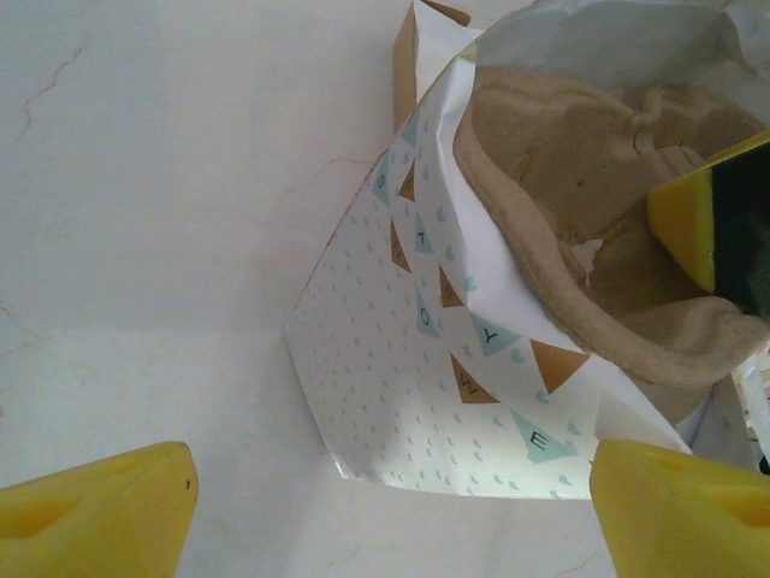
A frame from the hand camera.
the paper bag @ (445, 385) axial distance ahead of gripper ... 54 mm.
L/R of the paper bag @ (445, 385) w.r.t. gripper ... Right.
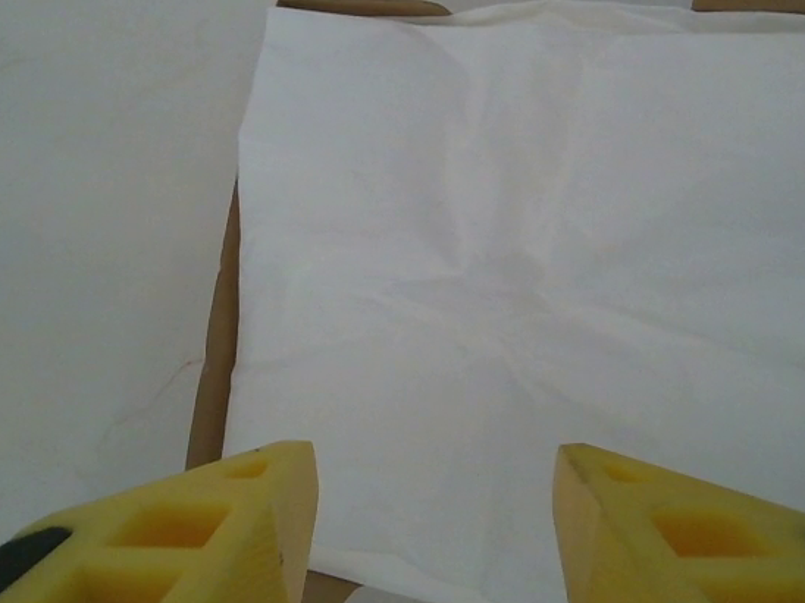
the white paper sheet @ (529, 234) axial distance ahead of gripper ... 104 mm.
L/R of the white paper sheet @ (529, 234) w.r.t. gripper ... Right.
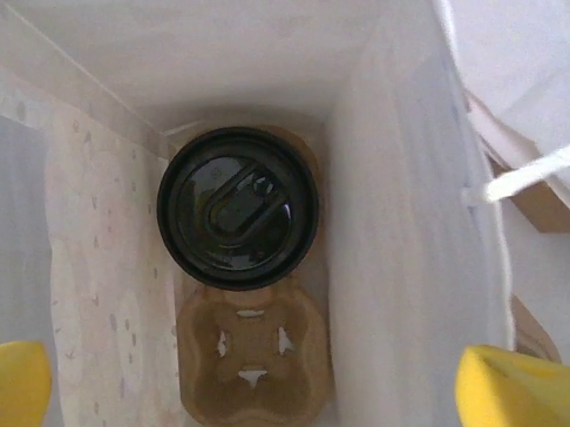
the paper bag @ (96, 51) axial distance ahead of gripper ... 105 mm.
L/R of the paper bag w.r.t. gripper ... Left.
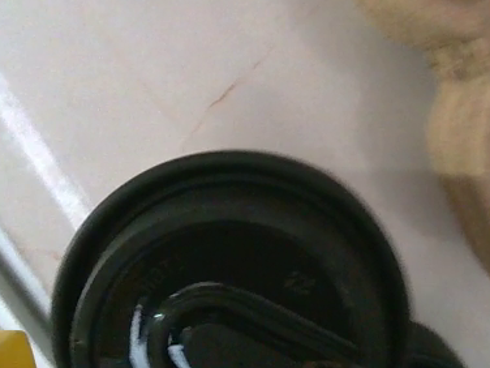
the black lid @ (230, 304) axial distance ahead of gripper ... 18 mm.
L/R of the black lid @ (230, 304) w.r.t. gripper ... Left.
